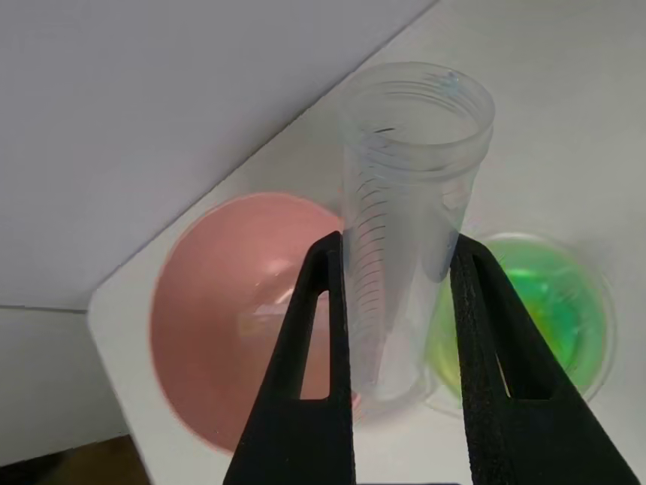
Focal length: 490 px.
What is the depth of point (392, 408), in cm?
32.8
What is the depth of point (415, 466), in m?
0.32
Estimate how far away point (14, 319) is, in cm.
39.2
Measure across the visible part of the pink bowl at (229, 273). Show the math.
Physical span ≈ 14.3 cm
Opposite edges: (174, 410), (278, 193)
Span in the image = √((278 - 174)² + (410 - 193)²) = 241 px
